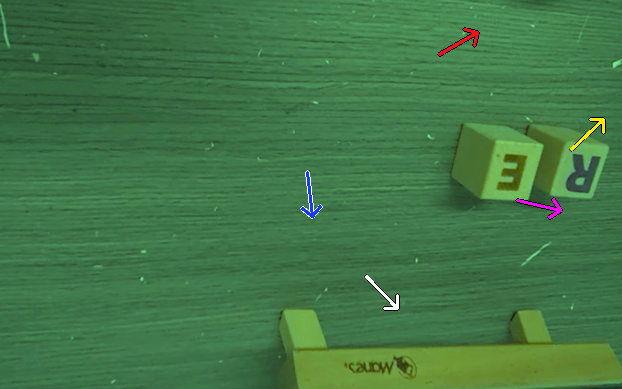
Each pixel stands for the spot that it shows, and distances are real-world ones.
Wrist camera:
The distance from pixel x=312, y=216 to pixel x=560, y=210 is 0.164 m.
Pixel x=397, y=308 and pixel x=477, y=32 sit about 0.156 m from each other.
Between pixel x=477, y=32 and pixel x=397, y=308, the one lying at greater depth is pixel x=397, y=308.
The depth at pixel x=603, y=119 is 0.313 m.
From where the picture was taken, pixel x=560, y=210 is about 0.330 m away.
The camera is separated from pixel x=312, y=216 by 0.273 m.
